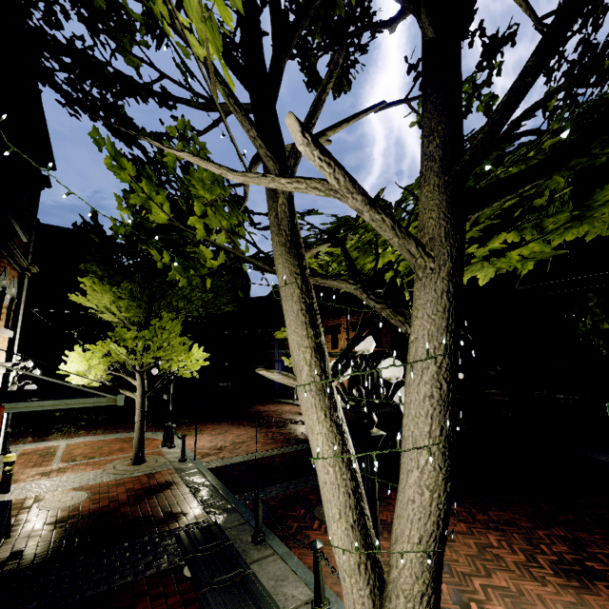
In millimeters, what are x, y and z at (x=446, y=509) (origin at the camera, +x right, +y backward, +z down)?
(918, -1966, 1324)

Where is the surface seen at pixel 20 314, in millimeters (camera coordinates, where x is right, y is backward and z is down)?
(-8140, -8727, 286)

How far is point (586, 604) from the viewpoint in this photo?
14.6 feet

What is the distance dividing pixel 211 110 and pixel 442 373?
4.10 m

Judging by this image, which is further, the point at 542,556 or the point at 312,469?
the point at 312,469

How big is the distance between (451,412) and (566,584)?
18.6 feet

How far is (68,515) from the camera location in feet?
22.7

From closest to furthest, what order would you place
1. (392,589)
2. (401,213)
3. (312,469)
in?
(392,589), (401,213), (312,469)

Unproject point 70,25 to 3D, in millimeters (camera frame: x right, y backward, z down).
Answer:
(-56628, -73812, -67700)

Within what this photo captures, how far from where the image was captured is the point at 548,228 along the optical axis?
2.02 meters

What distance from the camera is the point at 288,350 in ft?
97.3

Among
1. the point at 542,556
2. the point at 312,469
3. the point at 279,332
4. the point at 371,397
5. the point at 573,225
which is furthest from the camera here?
the point at 279,332

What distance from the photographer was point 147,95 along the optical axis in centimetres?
408

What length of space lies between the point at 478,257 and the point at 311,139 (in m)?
1.63

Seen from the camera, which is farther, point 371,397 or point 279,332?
point 279,332

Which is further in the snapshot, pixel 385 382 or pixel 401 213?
pixel 385 382

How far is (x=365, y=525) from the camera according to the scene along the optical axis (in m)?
2.27

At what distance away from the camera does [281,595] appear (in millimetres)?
4484

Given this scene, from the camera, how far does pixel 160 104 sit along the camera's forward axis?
13.5ft

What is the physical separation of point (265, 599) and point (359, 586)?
2403mm

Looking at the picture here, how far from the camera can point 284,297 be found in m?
2.87

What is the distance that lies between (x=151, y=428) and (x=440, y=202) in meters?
18.3

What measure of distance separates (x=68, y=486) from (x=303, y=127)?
1121cm
